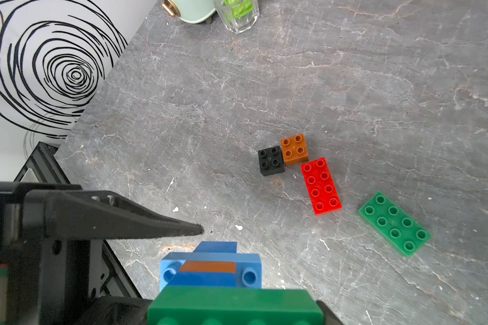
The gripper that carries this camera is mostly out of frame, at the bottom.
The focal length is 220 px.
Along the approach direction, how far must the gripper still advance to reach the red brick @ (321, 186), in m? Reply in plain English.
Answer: To be level with the red brick @ (321, 186), the gripper must still advance 0.186 m.
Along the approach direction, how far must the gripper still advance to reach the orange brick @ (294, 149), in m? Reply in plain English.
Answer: To be level with the orange brick @ (294, 149), the gripper must still advance 0.228 m.
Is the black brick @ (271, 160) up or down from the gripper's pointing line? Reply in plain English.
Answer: To aim directly at the black brick @ (271, 160), the end effector must shift, in its own frame, down.
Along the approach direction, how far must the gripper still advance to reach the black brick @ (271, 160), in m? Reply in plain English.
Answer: To be level with the black brick @ (271, 160), the gripper must still advance 0.230 m.
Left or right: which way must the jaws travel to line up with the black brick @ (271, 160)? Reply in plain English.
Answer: From the hand's current position, the black brick @ (271, 160) is to the right.
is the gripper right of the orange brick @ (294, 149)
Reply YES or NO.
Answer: NO
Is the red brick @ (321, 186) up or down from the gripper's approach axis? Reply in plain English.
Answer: To aim directly at the red brick @ (321, 186), the end effector must shift, in its own frame, down.
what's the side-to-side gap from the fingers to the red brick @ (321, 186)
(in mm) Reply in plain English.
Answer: Compared with the fingertips, the red brick @ (321, 186) sits off to the side by 108 mm right.
